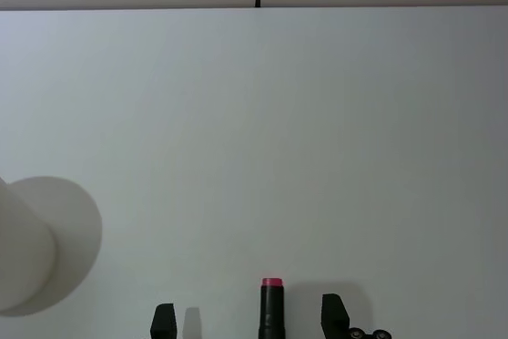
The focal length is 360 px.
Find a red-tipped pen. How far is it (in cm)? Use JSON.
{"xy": [270, 328], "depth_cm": 20.0}
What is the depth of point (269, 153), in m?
0.266
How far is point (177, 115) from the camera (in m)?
0.278
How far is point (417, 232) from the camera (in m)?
0.248
